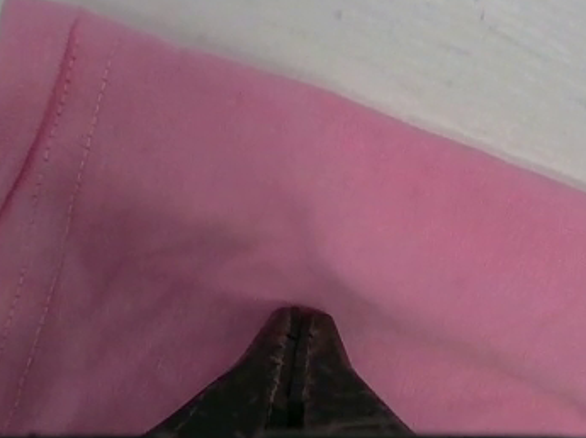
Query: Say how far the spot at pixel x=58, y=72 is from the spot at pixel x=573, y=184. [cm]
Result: Around 11.9 centimetres.
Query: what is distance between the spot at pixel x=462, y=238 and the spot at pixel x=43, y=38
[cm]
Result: Just about 10.2 centimetres.
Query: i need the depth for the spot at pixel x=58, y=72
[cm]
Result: Around 14.3 centimetres.
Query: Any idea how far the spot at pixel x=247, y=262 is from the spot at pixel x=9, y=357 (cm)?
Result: My estimate is 5.6 centimetres.
